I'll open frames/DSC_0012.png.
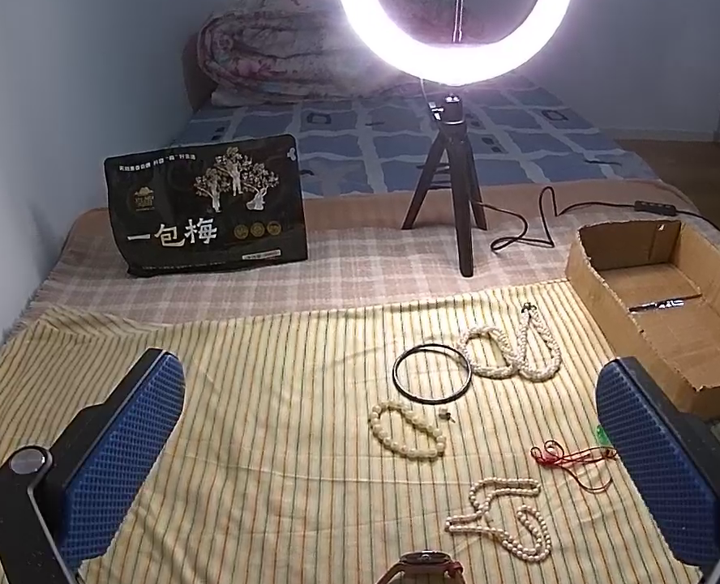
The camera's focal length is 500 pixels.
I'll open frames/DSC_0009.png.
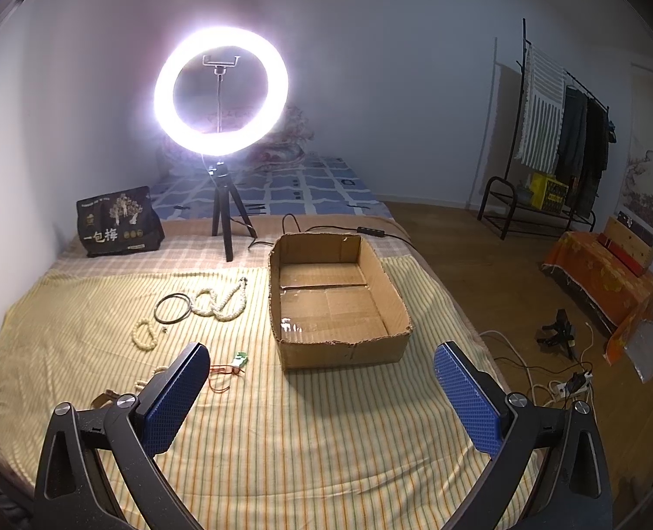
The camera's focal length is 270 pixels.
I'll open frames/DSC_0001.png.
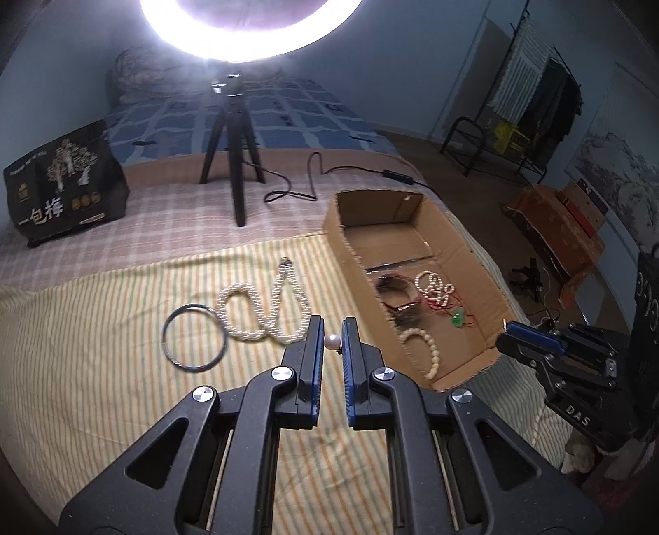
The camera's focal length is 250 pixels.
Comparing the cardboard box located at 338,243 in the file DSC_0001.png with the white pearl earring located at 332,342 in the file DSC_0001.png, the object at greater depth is the cardboard box.
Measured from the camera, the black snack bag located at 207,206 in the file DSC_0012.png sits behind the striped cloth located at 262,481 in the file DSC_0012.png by 19.9 centimetres.
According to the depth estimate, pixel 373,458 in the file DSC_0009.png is 22.5 centimetres from the camera.
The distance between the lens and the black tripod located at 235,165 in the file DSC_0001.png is 30.0 centimetres.
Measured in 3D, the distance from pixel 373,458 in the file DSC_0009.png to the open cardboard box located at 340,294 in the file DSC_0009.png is 27.2 centimetres.
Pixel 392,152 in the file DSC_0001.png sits 66.4 centimetres from the camera.
